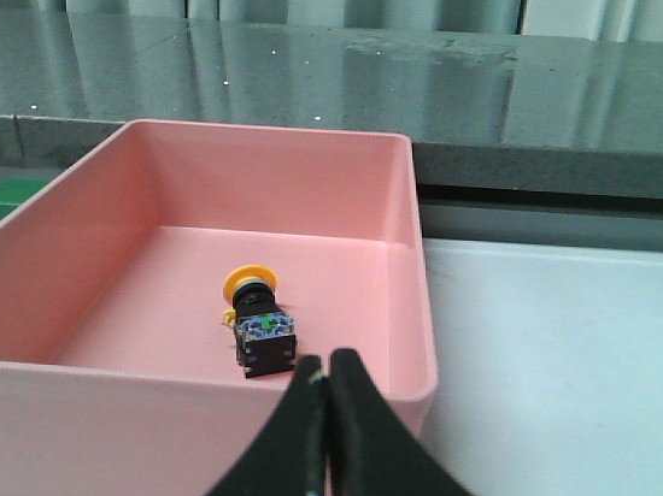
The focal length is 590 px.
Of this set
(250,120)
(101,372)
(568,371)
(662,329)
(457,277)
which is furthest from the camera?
(250,120)

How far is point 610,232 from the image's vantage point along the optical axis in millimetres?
541

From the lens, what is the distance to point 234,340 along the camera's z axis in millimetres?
401

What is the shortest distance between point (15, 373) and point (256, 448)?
19.1 centimetres

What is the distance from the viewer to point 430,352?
239 millimetres

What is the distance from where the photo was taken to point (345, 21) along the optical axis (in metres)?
1.10

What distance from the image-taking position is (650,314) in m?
0.46

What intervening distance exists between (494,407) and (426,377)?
0.15 meters

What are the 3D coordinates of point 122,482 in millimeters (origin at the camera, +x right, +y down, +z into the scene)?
(-93, 104, 266)

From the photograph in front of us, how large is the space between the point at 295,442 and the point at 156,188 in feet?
1.58

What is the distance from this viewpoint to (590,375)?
393 millimetres

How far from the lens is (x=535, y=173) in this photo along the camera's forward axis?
513 mm

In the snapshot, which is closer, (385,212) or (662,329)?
(662,329)

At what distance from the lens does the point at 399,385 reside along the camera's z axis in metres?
0.32

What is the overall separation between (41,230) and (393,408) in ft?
0.86

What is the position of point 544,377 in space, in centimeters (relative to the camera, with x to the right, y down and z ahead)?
(13.9, 8.4, 38.9)

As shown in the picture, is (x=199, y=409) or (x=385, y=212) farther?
(x=385, y=212)

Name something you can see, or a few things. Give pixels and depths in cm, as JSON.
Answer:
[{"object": "button", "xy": [257, 318], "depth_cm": 36.4}, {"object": "pink bin", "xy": [420, 276], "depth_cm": 29.1}]
